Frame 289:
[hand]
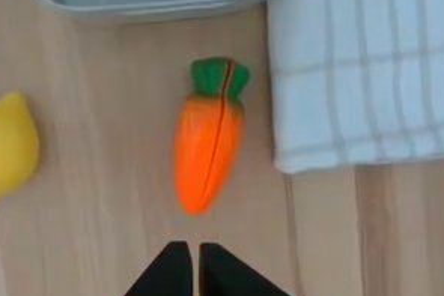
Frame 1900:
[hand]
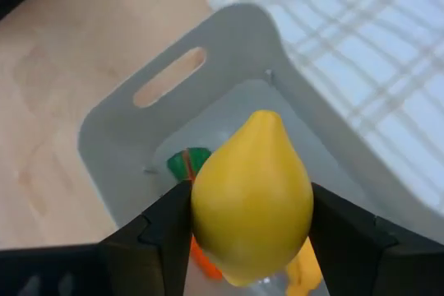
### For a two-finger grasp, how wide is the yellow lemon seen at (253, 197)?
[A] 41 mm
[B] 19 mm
[A]

